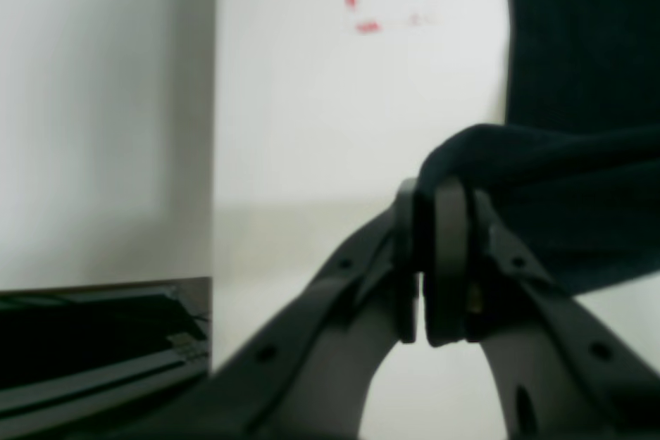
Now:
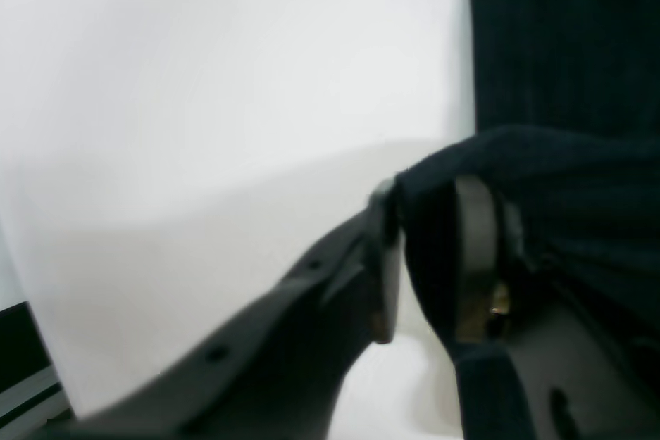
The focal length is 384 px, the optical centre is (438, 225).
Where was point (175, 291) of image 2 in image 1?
[311, 252]
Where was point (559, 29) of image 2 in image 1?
[561, 132]
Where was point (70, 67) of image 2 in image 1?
[291, 116]
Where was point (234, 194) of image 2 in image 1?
[369, 196]
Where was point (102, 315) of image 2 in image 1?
[252, 264]
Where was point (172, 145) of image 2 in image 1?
[340, 165]
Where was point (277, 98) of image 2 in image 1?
[410, 148]
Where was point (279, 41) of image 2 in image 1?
[419, 120]
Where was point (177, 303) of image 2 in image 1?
[309, 259]
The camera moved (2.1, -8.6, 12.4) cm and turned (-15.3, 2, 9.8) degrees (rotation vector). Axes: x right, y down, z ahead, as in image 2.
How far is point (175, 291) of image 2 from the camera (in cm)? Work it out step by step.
In image 1: (311, 252)
Lens distortion: small
With the camera's turn undone = (311, 252) rotated by (15.3, -2, -9.8) degrees = (292, 172)
Shift in y = 172 - 291 = -119 px
Pixels from centre = 172 - 225 = -53 px
Depth = (focal length · move down - pixels from centre · move ahead) / shift = (384 · (-8.6) - (-53) · 12.4) / (-119) = (-3302.4 - (-657.2)) / (-119) = -2645.2 / (-119) = 22.2 cm
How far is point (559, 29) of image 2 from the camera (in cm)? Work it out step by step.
In image 1: (561, 132)
Lens distortion: small
With the camera's turn undone = (561, 132) rotated by (15.3, -2, -9.8) degrees = (531, -7)
Shift in y = -7 - 29 = -36 px
Pixels from centre = -7 - 225 = -232 px
Depth = (focal length · move down - pixels from centre · move ahead) / shift = (384 · (-8.6) - (-232) · 12.4) / (-36) = (-3302.4 - (-2876.8)) / (-36) = -425.6 / (-36) = 11.8 cm
